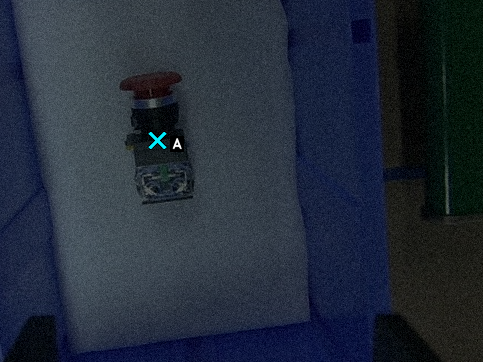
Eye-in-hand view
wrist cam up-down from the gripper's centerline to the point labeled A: Up 3.9 centimeters.
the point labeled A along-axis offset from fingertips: 15.6 centimeters.
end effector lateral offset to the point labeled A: Left 2.6 centimeters.
